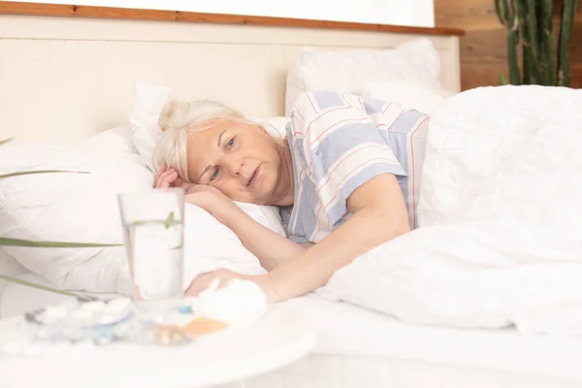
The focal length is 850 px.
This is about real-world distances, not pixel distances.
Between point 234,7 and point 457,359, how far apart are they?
1867 millimetres

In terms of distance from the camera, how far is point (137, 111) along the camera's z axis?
206 centimetres

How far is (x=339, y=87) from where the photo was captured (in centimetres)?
267

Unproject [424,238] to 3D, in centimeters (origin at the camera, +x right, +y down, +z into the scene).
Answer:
(21, 7, 137)

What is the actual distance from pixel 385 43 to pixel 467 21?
3.15 ft

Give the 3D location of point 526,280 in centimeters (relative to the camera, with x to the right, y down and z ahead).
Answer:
(34, 13, 125)

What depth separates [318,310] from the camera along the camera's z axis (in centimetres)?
142

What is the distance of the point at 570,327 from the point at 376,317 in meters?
0.31

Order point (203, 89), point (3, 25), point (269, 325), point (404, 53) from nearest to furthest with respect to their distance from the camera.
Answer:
point (269, 325) → point (3, 25) → point (203, 89) → point (404, 53)

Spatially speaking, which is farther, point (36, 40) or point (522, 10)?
point (522, 10)

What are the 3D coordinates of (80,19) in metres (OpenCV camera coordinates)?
(-0.53, -0.44, 2.16)

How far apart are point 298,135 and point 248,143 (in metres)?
0.11

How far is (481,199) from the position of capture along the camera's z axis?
5.14 feet

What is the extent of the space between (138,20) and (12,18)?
387 millimetres

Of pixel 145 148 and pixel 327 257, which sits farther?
pixel 145 148

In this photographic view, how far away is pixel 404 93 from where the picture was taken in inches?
104

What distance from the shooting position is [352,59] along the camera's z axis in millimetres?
2775

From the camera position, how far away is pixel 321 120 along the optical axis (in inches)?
67.5

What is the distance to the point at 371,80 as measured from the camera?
2752 millimetres

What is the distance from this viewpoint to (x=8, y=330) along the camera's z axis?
1.20 meters

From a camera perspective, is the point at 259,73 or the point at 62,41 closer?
the point at 62,41

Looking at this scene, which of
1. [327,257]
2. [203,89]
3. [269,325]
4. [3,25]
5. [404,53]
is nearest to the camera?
[269,325]

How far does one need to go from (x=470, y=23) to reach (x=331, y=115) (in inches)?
96.7
